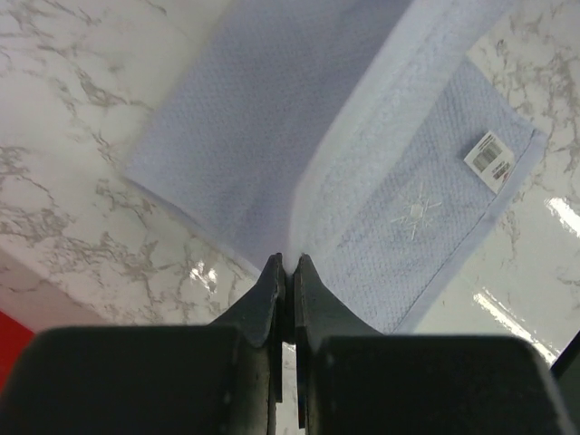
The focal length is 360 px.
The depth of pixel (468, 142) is 28.6 centimeters.
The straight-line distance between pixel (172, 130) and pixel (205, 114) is 2.6 centimeters.
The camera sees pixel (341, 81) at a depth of 25.1 centimeters.
